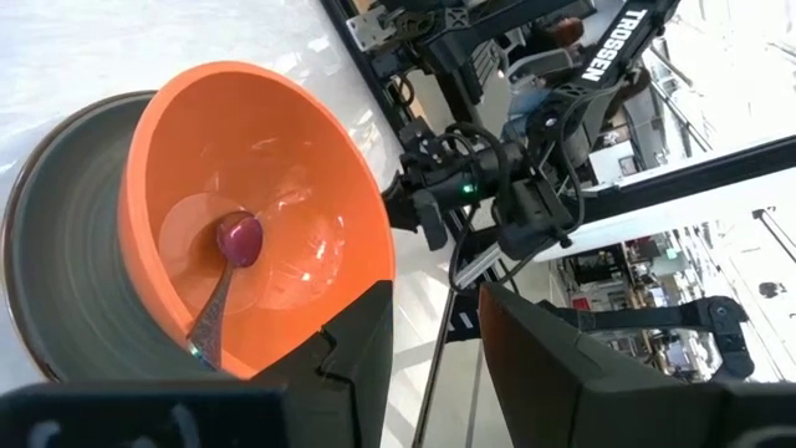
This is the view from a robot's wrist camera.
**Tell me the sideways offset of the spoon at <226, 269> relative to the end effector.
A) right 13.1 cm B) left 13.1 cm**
B)

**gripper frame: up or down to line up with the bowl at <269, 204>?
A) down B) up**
A)

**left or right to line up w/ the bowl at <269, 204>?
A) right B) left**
B)

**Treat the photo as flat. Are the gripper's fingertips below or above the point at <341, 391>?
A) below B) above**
B)

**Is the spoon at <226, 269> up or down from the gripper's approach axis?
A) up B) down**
B)

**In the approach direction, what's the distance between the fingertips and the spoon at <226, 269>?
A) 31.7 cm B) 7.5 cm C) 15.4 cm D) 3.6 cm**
C)

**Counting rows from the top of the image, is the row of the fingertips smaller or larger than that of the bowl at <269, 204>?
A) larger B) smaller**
A)

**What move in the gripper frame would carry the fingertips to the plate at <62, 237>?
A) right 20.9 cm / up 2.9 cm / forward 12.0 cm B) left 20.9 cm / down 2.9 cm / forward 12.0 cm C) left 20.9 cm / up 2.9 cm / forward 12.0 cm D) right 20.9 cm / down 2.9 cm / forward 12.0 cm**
B)

